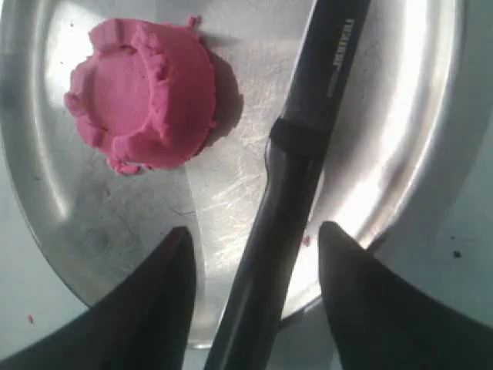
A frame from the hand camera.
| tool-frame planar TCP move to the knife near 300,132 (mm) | 19 right and 39 up |
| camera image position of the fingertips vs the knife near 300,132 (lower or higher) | lower |
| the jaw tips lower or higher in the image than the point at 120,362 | higher |
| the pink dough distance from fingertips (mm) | 87 |
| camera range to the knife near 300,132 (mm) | 124 |
